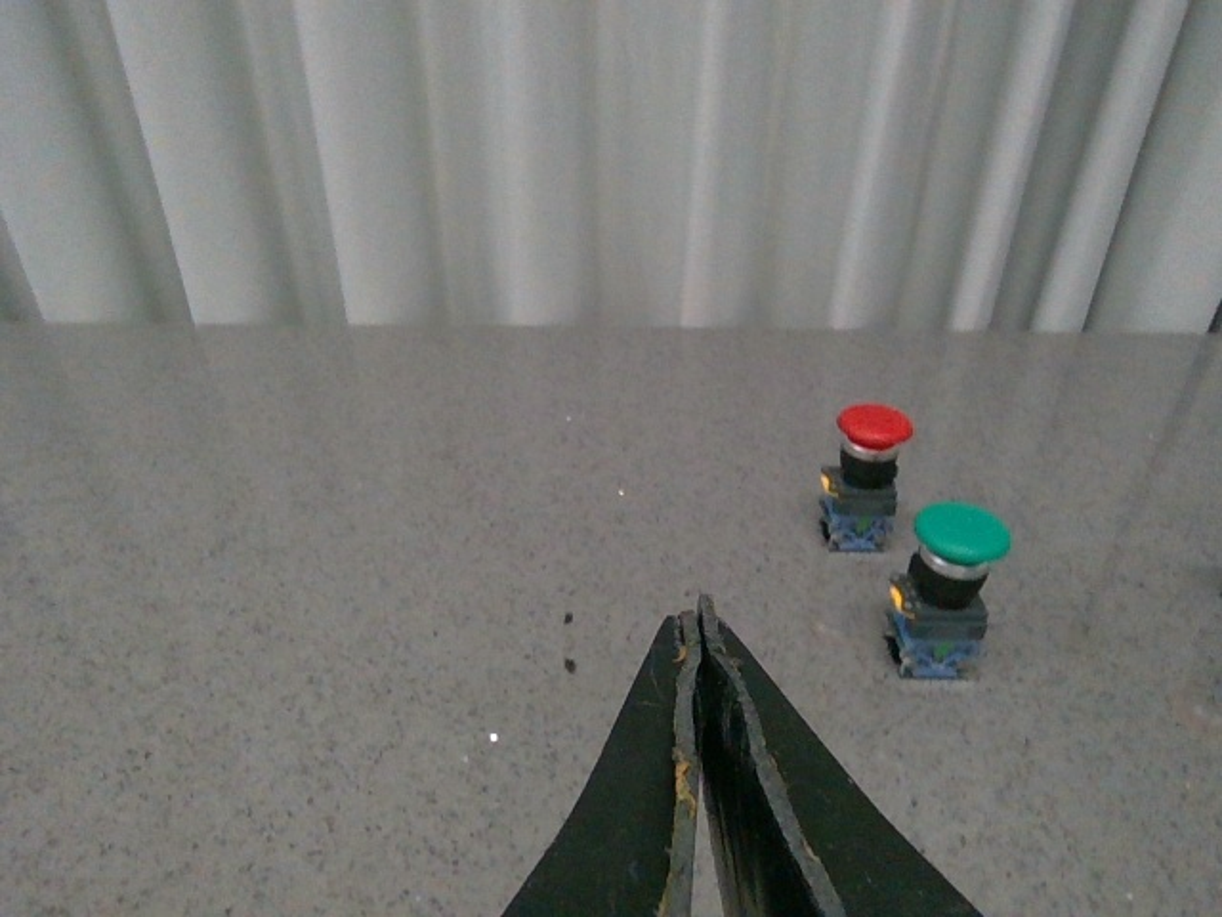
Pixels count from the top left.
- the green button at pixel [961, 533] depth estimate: 12.1 inches
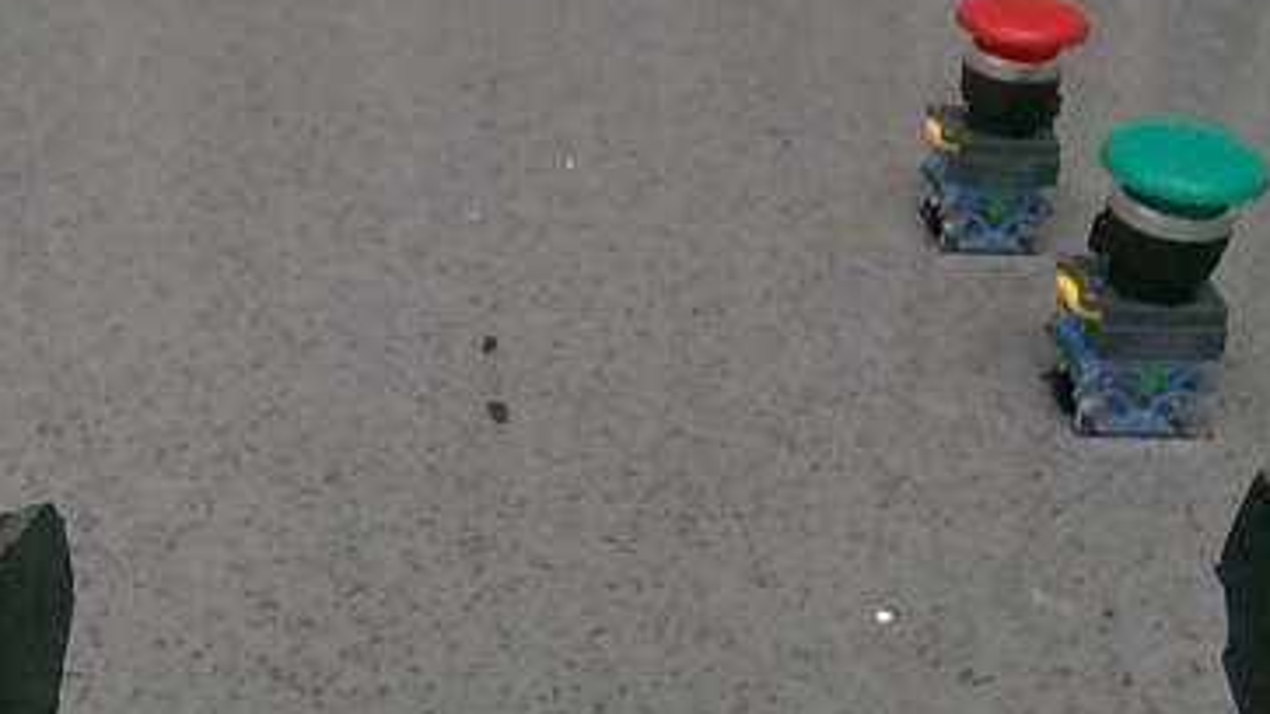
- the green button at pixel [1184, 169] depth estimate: 12.8 inches
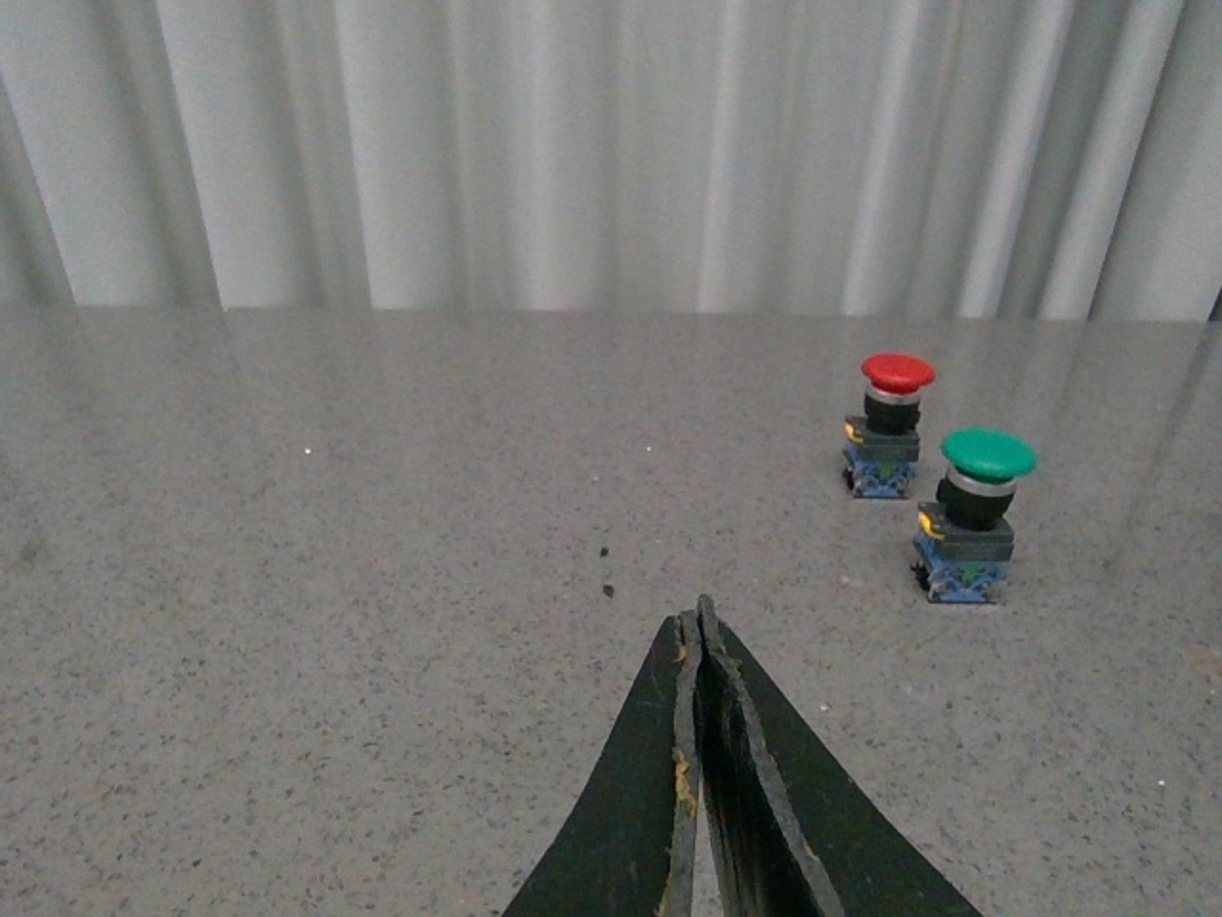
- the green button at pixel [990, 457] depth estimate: 12.5 inches
